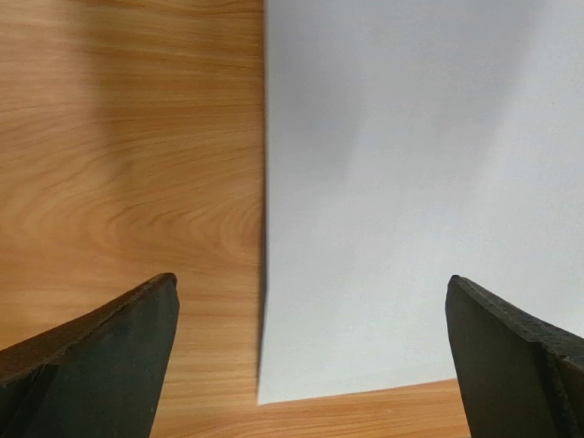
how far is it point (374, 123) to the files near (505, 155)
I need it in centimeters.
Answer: Just about 6.3 centimeters.
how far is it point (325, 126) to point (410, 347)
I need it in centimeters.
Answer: Just about 14.1 centimeters.
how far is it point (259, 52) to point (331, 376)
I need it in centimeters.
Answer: Just about 17.4 centimeters.
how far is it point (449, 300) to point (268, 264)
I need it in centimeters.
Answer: Just about 8.7 centimeters.
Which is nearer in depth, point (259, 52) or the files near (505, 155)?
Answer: Looks like point (259, 52).
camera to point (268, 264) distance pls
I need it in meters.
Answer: About 0.212 meters from the camera.
